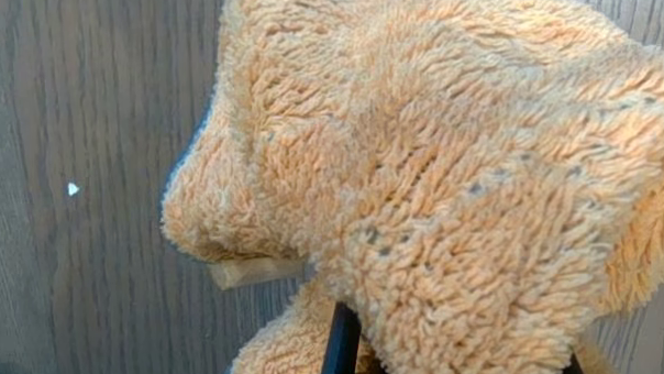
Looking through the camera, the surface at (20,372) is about 483 mm away.
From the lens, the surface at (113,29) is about 406 mm away.
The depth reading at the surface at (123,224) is 442 mm.
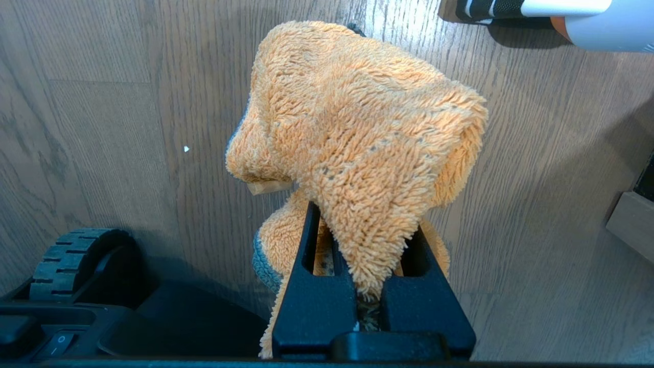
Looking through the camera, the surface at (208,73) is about 386 mm away.
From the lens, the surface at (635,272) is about 499 mm away.
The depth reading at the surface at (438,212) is 457 mm.
